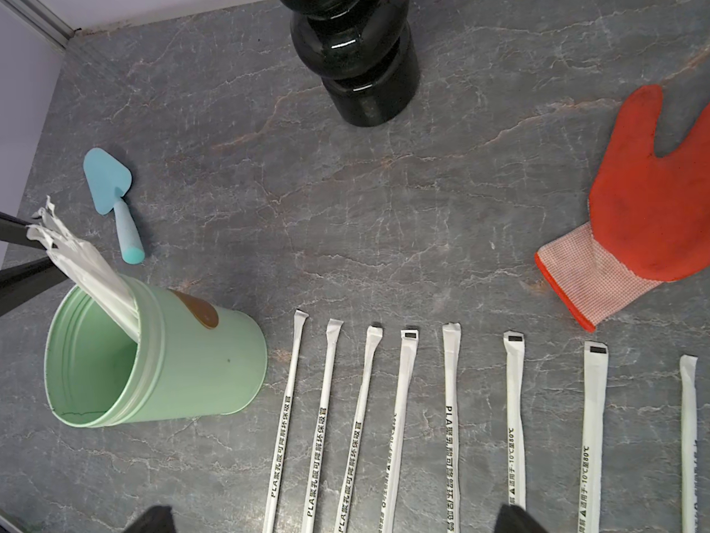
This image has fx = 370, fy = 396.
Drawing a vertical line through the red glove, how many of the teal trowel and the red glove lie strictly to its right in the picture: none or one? None
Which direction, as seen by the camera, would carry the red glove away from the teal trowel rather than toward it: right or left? Right
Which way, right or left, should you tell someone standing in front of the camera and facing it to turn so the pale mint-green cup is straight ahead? Right
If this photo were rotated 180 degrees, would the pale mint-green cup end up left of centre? No
